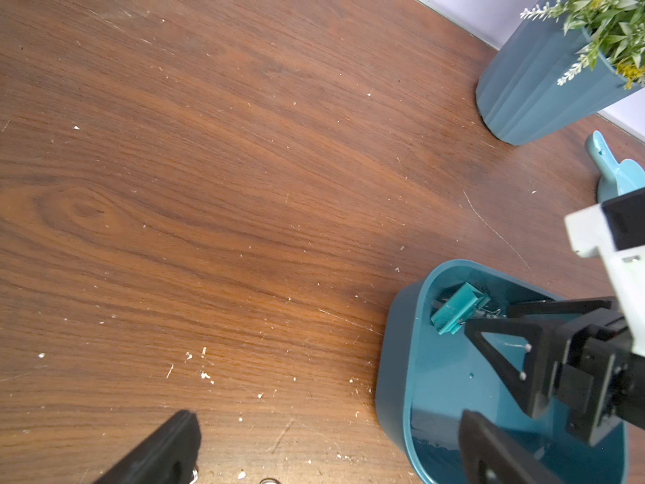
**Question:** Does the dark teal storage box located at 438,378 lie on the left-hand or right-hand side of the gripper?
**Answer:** Right.

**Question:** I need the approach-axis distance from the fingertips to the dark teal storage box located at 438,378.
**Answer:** ~12.9 cm.

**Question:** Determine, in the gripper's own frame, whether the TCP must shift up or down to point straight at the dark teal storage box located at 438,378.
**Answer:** Down.

